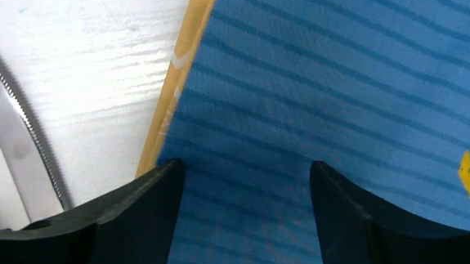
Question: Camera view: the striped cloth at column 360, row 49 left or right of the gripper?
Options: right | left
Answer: right

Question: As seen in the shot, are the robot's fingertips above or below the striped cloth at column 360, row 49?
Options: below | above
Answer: below

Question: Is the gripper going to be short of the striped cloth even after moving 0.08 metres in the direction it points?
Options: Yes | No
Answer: No

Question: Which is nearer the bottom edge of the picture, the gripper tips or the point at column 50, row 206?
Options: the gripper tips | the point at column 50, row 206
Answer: the point at column 50, row 206

